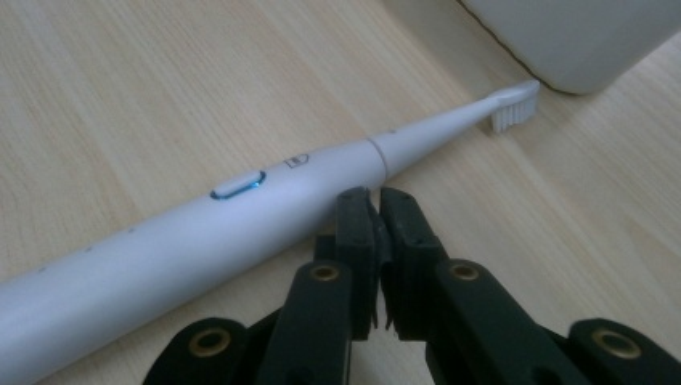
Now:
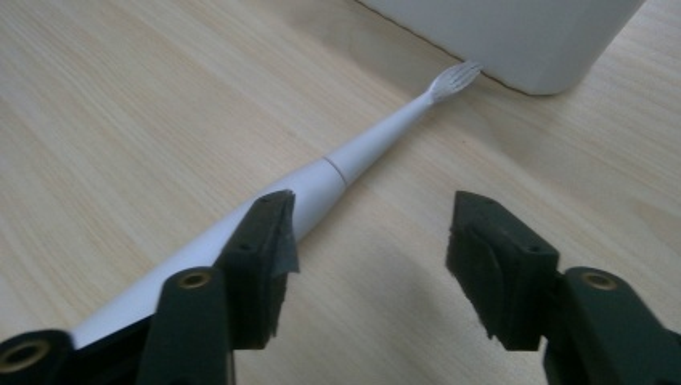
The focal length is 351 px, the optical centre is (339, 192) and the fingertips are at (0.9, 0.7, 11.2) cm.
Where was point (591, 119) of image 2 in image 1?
[604, 129]
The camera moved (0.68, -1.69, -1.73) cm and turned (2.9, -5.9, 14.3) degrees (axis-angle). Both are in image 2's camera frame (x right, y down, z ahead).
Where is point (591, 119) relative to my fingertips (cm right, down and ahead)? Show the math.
Match in image 1: (604, 129)
Lens distortion: small
With the camera's turn undone = (604, 129) rotated by (-2.9, 5.9, -14.3) degrees = (637, 70)
Shift in y = 70 − 119 = -49 px
Pixels from centre = 70 − 192 = -122 px
Depth = (focal length × move down − pixels from centre × move ahead) ÷ shift = (351 × (-1.69) − (-122) × (-1.73)) ÷ (-49) = (-593.19 − 211.06) ÷ (-49) = -804.25 ÷ (-49) = 16.4 cm
Right of the camera = (x − centre x) × depth ÷ focal length = (591 − 339) × 16.4 ÷ 351 = 11.8 cm
Down from the camera = (y − centre y) × depth ÷ focal length = (119 − 192) × 16.4 ÷ 351 = -3.4 cm
Offset = (right, down, depth) − fingertips = (11.8, -3.4, 16.4) − (0.9, 0.7, 11.2) = (10.9, -4.1, 5.2) cm
Between the fingers? no
